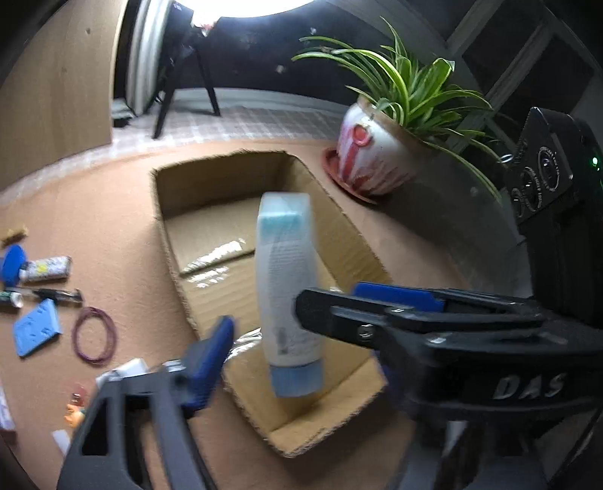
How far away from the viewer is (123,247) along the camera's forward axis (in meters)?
0.19

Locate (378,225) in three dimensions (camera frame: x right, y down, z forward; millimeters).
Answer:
(125, -52, 369)

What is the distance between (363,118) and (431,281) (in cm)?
28.3

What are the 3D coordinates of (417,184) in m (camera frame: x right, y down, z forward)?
(0.304, -0.192, 0.545)

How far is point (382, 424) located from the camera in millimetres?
196

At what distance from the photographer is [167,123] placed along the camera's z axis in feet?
1.04

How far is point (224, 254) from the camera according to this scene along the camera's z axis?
229mm

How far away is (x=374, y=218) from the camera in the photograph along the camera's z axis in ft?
1.22

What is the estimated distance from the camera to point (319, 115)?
551 mm

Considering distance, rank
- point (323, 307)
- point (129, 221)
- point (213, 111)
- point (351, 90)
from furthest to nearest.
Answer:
point (351, 90) > point (213, 111) > point (129, 221) > point (323, 307)

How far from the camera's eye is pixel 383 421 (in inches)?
7.79

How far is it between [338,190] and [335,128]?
10.99 inches

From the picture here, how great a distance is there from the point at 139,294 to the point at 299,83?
0.61m

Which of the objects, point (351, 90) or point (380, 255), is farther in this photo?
point (351, 90)

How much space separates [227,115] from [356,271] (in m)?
0.40

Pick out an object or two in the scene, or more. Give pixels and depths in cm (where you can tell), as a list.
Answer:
- open cardboard box [332,225]: 25.6 cm
- potted spider plant [381,150]: 28.8 cm
- light blue cap [297,380]: 14.3 cm
- blue disc [13,264]
- blue card [36,332]

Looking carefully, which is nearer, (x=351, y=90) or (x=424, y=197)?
(x=424, y=197)

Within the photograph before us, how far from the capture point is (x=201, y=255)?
0.22 m
